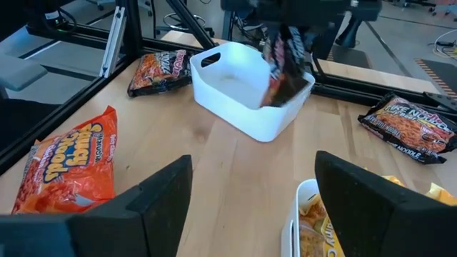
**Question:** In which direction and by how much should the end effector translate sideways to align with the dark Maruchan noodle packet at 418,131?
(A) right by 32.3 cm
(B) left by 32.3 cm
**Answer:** A

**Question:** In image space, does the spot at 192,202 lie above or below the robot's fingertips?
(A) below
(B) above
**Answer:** A

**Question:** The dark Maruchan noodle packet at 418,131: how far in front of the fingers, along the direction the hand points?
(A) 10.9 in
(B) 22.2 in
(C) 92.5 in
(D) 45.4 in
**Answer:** A

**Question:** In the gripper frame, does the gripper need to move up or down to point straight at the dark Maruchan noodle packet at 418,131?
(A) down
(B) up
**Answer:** A

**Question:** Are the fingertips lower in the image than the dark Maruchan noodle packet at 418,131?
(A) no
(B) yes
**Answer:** B

